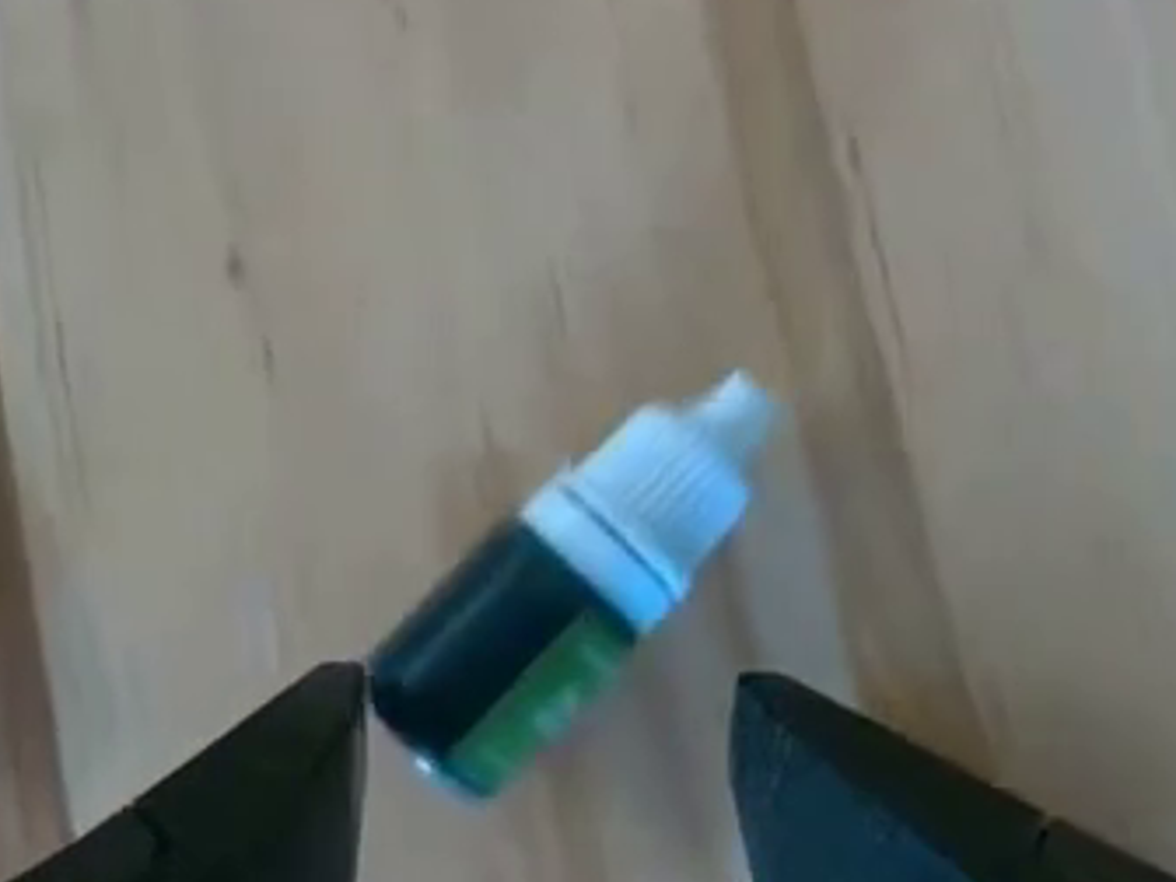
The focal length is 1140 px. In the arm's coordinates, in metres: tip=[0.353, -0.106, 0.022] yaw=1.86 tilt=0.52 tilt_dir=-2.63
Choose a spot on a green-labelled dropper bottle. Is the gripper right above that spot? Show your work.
Green-labelled dropper bottle: at (572, 603)
Where the gripper would land: (571, 728)
Offset right in the picture ≈ 0.001 m
Offset up in the picture ≈ 0.012 m
Picture right, in the arm's axes = (cos(yaw), sin(yaw)) = (cos(1.86), sin(1.86)) = (-0.285, 0.958)
Picture up, in the arm's axes = (-sin(yaw), cos(yaw)) = (-0.958, -0.285)
Move = offset right × picture right + offset up × picture up = 0.001 × (-0.285, 0.958) + 0.012 × (-0.958, -0.285) = (-0.012, -0.002) m
New position = tip + move = (0.353, -0.106) + (-0.012, -0.002) = (0.341, -0.108) m
Length of the move = √((-0.012)² + (-0.002)²) = 0.012 m
Lined up (within 0.02 m)? 0.012 < 0.02, so yes
